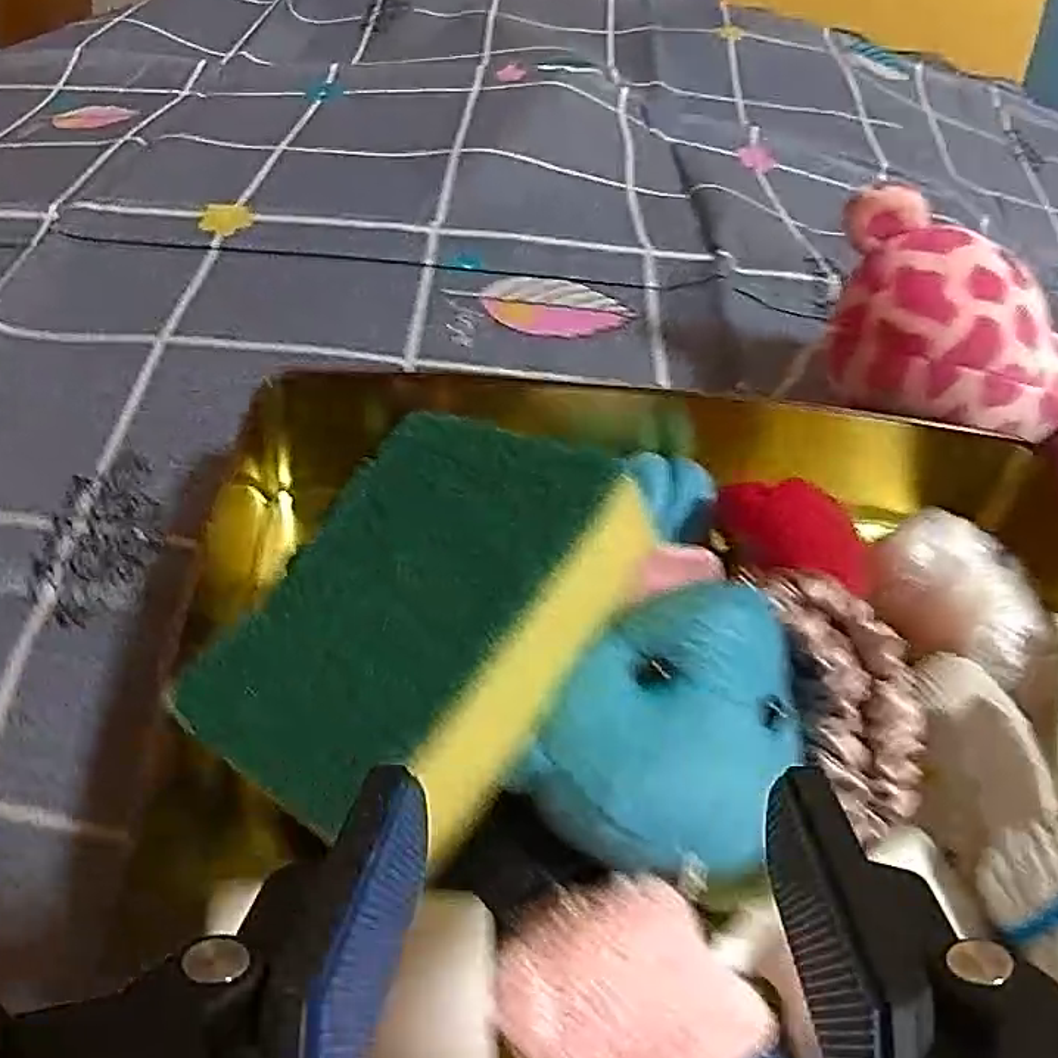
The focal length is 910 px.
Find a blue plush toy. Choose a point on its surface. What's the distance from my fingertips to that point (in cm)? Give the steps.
Where the fingertips would meet: pixel (591, 781), depth ≈ 13.1 cm
Blue plush toy: pixel (668, 736), depth ≈ 18.9 cm
Forward = object depth - fingertip depth = 18.9 - 13.1 = 5.8 cm
Right of the fingertips ≈ 1.6 cm
Down from the fingertips ≈ 0.6 cm
Total distance = √(forward² + right² + down²) = √(5.8² + 1.6² + 0.6²) = 6.0 cm
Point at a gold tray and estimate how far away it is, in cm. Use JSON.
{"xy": [307, 429], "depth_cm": 27.3}
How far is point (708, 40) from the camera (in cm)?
68.6
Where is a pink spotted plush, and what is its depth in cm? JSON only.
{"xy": [937, 329], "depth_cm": 29.3}
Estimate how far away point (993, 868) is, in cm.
20.2
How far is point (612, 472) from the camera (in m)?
0.194
